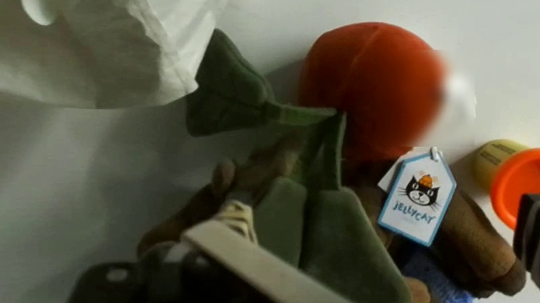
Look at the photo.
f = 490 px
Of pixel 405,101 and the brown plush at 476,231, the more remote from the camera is the brown plush at 476,231.
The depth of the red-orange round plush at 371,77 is 25.1 centimetres.
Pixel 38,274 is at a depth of 34.6 centimetres.
